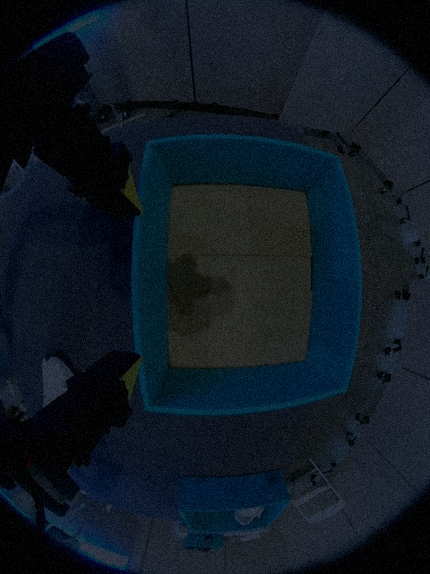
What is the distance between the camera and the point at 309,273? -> 336 millimetres
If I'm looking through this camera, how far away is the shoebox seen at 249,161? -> 259 millimetres
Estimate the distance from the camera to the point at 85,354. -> 344 millimetres
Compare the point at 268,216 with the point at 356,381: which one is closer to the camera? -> the point at 268,216
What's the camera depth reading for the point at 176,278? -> 338 millimetres
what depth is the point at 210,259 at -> 338 millimetres
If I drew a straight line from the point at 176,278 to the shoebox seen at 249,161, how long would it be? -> 241 millimetres
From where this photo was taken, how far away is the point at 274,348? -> 337 millimetres
